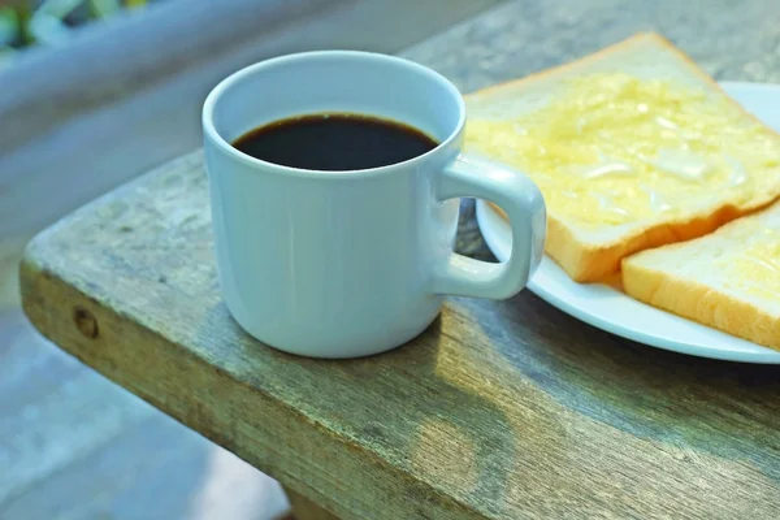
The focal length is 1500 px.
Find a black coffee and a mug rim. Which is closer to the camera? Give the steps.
Black coffee: pixel (334, 142), depth ~ 49.5 cm
Mug rim: pixel (324, 173), depth ~ 44.5 cm
Depths: 44.5 < 49.5
Answer: mug rim
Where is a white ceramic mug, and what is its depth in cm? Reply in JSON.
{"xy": [356, 217], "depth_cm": 45.4}
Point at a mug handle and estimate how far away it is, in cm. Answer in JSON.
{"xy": [520, 222], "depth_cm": 45.8}
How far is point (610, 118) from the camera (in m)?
0.577
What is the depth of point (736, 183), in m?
0.541
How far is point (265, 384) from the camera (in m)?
0.480
